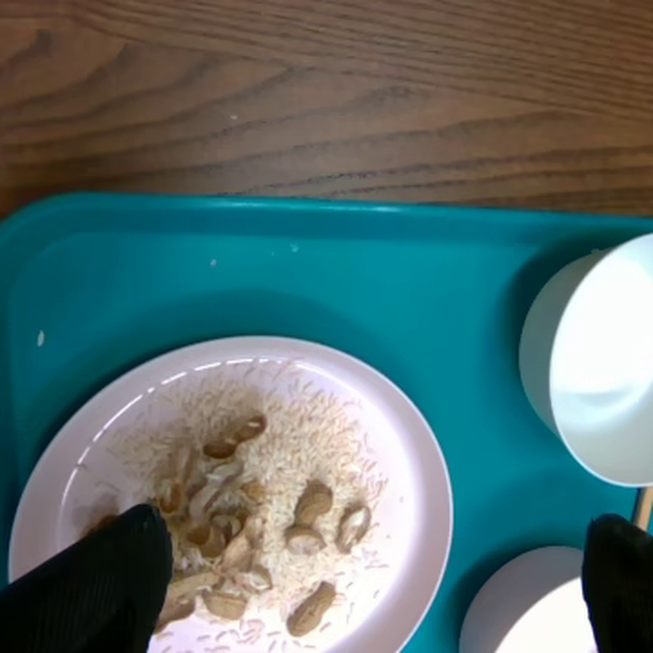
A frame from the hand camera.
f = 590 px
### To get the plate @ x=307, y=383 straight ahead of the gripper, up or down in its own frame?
It's down.

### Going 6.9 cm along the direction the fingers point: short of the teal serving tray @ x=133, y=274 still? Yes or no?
Yes

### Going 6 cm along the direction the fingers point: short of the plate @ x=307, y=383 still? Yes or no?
Yes

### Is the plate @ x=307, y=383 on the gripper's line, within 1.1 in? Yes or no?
No

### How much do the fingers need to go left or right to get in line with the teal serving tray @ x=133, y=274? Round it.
10 cm to the left or so.

